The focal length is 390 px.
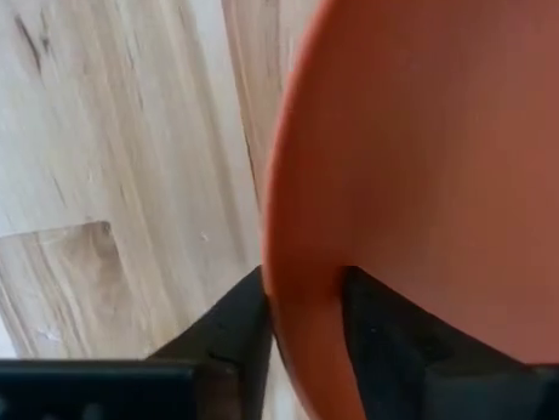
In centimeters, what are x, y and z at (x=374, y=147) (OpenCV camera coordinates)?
(2.4, -1.6, 10.0)

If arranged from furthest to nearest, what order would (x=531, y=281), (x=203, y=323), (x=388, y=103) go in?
1. (x=531, y=281)
2. (x=388, y=103)
3. (x=203, y=323)

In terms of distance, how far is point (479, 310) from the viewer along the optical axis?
0.120m

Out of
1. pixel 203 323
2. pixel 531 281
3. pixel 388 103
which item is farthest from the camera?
pixel 531 281

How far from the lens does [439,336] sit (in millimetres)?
66

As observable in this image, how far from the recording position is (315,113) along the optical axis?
90 mm

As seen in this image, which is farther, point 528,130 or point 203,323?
point 528,130

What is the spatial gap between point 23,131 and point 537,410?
0.412 ft

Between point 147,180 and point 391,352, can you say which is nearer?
point 391,352

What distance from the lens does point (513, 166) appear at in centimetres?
10.8

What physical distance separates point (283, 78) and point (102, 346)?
0.335ft

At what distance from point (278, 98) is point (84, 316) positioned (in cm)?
9.1

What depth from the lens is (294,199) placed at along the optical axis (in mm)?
93

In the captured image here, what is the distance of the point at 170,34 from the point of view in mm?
101

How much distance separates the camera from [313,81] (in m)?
0.087

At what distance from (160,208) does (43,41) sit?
0.052 meters

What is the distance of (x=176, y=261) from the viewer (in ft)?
0.391

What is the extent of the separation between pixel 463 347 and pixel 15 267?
4.91 inches

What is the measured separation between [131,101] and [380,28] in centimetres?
6.6

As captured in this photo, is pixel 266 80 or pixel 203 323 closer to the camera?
pixel 203 323

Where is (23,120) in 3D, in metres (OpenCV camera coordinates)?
(-0.070, -0.024, 0.106)

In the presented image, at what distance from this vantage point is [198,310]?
12.4 cm

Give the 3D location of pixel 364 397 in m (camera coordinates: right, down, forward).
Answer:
(0.019, 0.042, 0.086)
